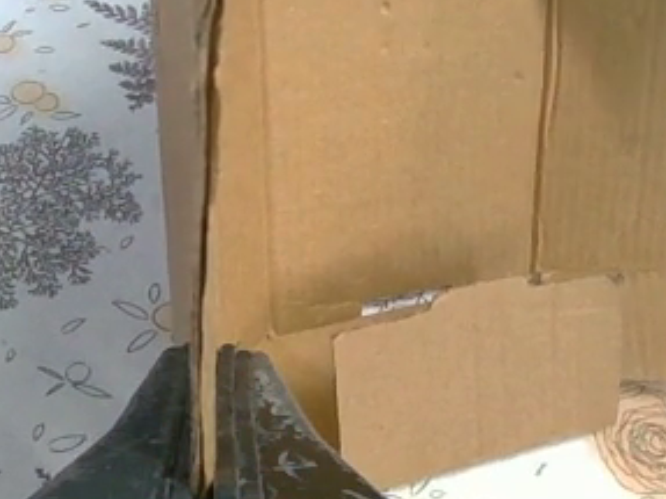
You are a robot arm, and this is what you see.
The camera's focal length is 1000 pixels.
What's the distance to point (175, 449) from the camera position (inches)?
approximately 3.9 in

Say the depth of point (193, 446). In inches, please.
approximately 4.0 in

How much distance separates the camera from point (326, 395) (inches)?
approximately 10.0 in

